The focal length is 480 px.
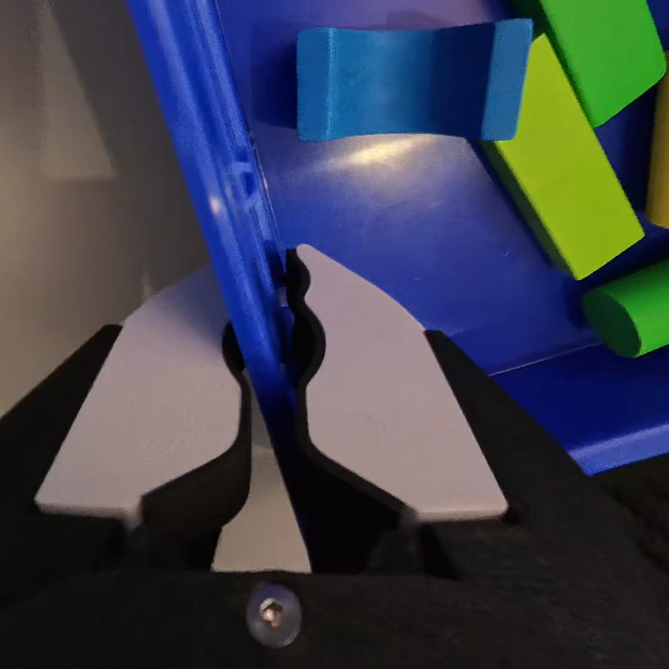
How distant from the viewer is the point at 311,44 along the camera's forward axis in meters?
0.121

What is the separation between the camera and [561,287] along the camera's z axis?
21.3 cm

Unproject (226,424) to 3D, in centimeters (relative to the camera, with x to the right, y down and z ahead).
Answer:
(-1.8, 1.4, 7.5)

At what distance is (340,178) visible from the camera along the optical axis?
16.9 cm

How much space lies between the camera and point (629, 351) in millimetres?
208

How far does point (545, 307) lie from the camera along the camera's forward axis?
0.709ft

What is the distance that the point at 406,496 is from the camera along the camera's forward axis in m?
0.070

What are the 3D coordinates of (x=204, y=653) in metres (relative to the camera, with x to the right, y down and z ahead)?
(-0.013, 0.031, 0.049)

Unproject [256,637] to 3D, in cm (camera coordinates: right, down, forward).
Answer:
(-0.9, 3.0, 5.2)

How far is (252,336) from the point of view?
0.302ft

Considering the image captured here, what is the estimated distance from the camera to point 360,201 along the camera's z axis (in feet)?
0.574

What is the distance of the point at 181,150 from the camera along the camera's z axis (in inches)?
2.88
